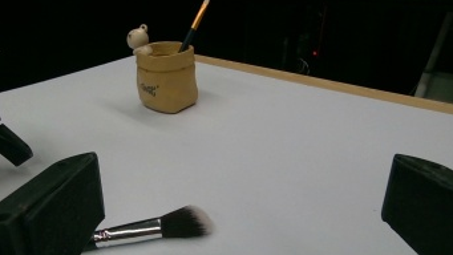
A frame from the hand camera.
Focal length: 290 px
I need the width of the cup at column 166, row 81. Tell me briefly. Maybe 7.5 cm.
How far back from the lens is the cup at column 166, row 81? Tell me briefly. I'd estimate 36.1 cm.
